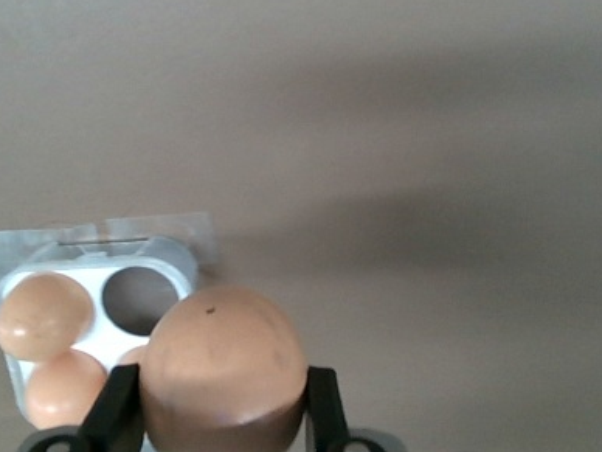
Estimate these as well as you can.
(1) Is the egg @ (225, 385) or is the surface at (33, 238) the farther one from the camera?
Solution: The surface at (33, 238) is farther.
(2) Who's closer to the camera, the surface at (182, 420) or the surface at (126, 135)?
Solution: The surface at (182, 420) is nearer the lens.
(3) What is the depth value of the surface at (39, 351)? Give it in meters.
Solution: The depth is 0.284 metres.
